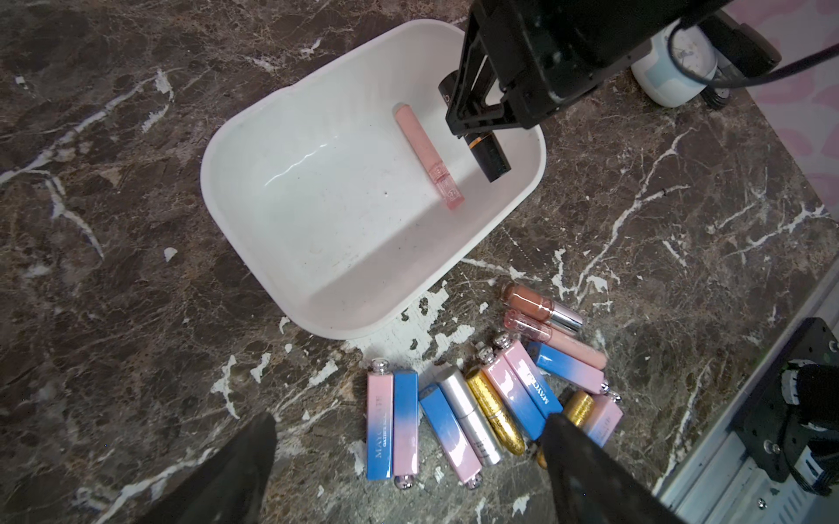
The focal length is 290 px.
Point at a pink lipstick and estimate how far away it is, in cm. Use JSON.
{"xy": [429, 156], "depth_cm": 27.4}
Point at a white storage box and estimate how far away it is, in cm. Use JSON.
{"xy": [318, 204], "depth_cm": 25.9}
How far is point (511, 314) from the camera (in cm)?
27.7
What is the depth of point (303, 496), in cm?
22.1
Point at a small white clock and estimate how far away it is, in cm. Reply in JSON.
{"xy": [672, 68], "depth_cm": 35.0}
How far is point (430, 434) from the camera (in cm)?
24.9
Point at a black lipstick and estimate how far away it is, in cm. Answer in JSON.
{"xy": [490, 156], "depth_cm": 22.3}
